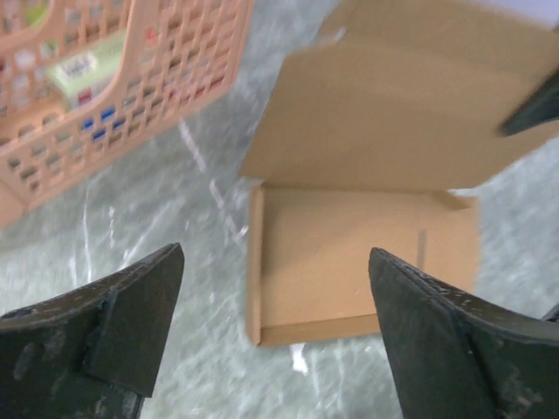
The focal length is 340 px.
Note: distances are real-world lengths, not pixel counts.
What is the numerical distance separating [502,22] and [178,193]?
291 millimetres

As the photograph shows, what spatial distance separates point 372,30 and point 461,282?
0.334m

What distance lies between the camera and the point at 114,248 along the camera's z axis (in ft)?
1.036

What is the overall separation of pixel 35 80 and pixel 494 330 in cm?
38.4

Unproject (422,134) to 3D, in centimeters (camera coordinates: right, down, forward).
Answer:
(10.3, -5.5, 24.4)

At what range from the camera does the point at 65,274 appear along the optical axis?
297 millimetres

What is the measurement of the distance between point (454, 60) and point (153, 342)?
20.6cm

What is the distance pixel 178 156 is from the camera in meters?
0.364

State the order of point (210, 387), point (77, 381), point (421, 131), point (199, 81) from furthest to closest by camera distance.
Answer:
point (199, 81) → point (210, 387) → point (421, 131) → point (77, 381)

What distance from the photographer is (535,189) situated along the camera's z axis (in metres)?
0.498

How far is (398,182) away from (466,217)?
6.07 inches

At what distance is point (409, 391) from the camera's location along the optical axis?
0.105m

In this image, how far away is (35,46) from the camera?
0.927ft

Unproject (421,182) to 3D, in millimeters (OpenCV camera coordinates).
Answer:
(130, -27, 311)

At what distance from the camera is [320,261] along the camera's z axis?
0.356 metres

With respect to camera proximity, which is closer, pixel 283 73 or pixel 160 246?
pixel 283 73

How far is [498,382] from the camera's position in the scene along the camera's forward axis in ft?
0.218

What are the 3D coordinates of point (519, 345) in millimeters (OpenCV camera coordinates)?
(43, 24, 61)

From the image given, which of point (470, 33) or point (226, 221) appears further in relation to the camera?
point (226, 221)

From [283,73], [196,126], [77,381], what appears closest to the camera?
[77,381]

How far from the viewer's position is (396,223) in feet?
1.269

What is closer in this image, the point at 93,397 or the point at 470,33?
the point at 93,397

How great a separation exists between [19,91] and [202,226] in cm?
20.3
